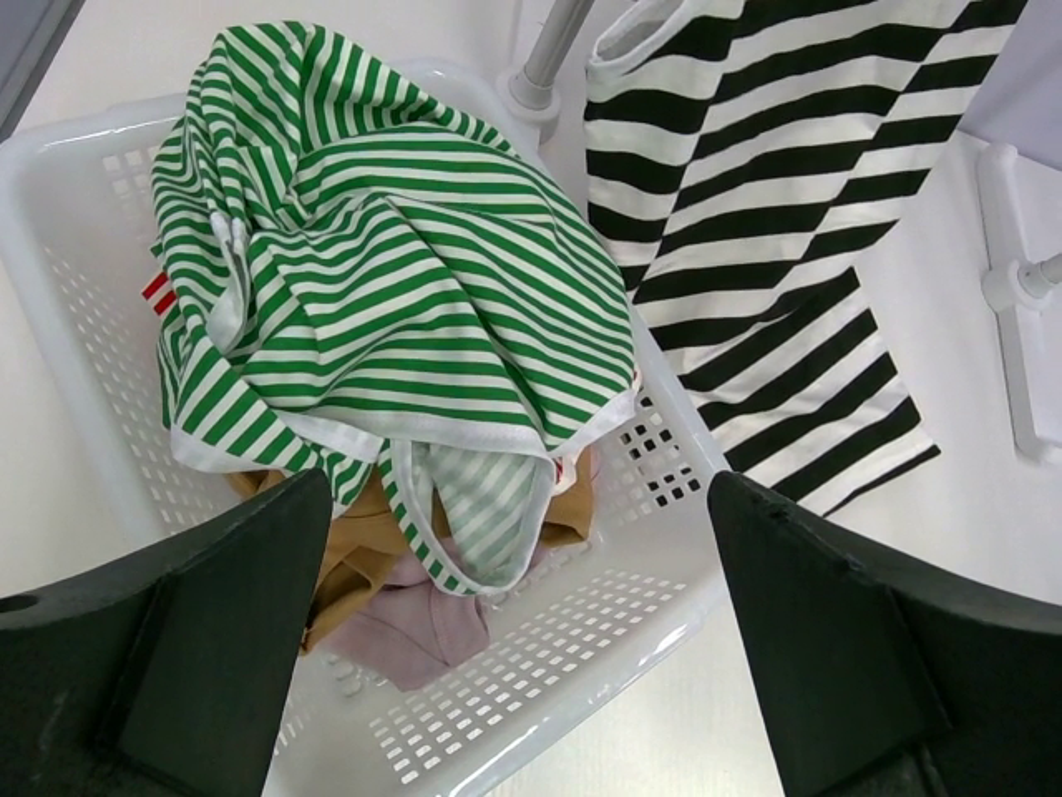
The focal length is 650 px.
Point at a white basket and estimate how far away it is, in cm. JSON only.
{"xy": [609, 606], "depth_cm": 34.3}
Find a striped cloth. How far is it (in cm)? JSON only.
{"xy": [765, 133], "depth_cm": 40.8}
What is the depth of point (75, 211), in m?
0.320
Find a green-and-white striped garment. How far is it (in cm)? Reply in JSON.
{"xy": [400, 303], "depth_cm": 25.5}
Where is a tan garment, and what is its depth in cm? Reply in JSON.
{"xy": [367, 540], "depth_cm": 30.2}
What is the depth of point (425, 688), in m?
0.336
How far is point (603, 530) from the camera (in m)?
0.412
